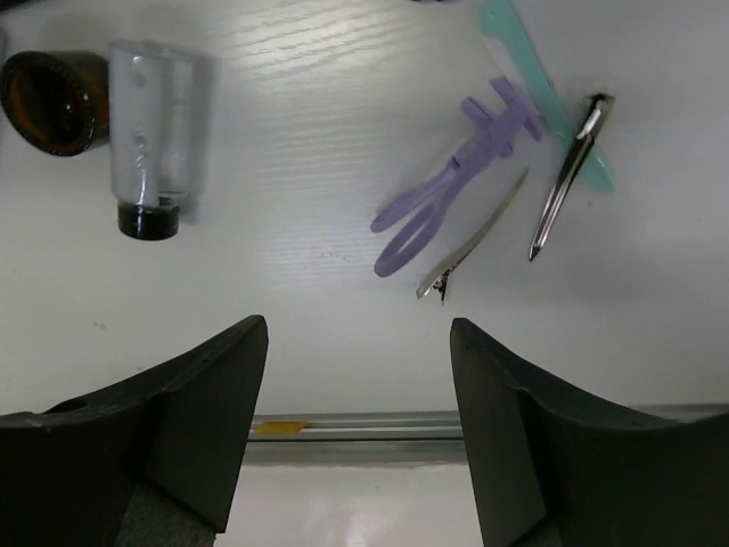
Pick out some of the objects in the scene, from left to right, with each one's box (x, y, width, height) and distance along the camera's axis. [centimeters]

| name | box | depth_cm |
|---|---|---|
| brown glass jar | [0, 51, 109, 105] | 20.1 |
| clear plastic bottle | [109, 41, 88, 199] | 19.2 |
| purple plastic clip | [370, 77, 172, 201] | 21.3 |
| teal plastic spatula | [480, 0, 134, 193] | 19.3 |

